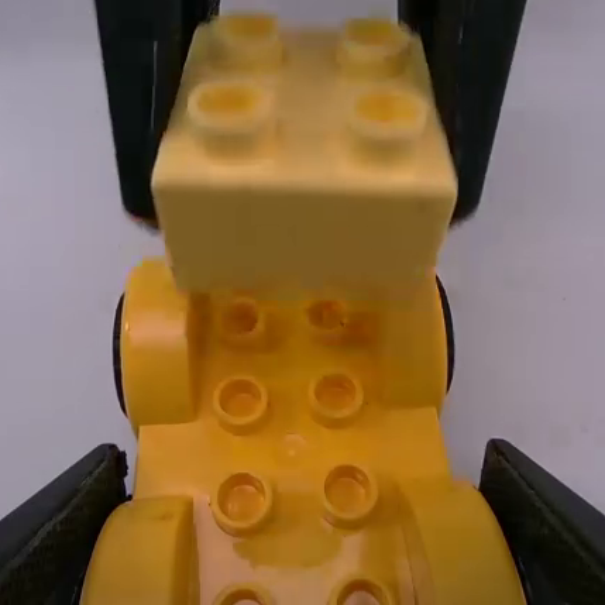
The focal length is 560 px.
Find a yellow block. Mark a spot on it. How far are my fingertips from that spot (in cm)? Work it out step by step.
Where the fingertips would meet: at (306, 475), depth ≈ 9.5 cm
Yellow block: at (305, 171), depth ≈ 6.1 cm
Ahead = object depth - fingertip depth = 6.1 - 9.5 = -3.4 cm
Right of the fingertips ≈ 0.0 cm
Down from the fingertips ≈ -4.6 cm
Total distance = √(ahead² + right² + down²) = √((-3.4)² + 0.0² + (-4.6)²) = 5.7 cm
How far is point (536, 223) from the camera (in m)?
0.145
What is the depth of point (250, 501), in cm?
8.4
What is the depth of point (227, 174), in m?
0.061
